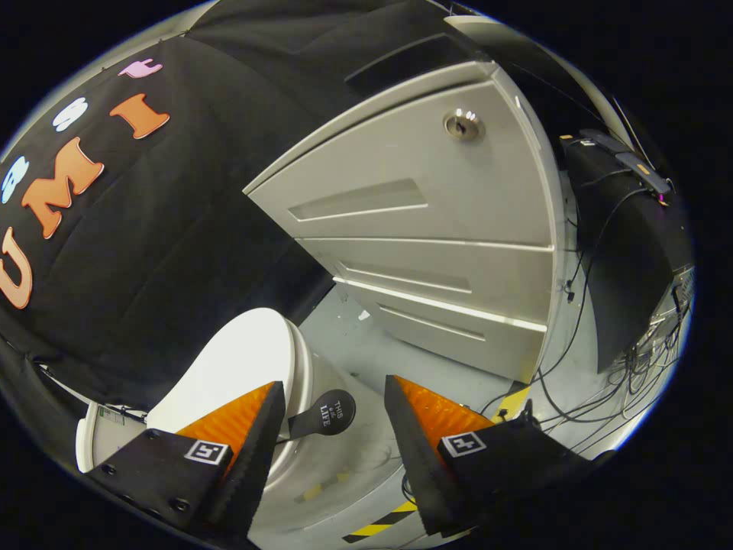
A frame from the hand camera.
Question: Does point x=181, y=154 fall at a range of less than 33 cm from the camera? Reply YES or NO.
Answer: NO.

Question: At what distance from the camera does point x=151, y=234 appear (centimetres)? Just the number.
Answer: 67.9

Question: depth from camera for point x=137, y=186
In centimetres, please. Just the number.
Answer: 58.2

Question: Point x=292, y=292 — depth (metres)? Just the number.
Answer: 1.207

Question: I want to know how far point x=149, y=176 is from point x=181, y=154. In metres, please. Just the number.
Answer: 0.164

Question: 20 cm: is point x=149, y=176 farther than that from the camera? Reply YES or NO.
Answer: YES.

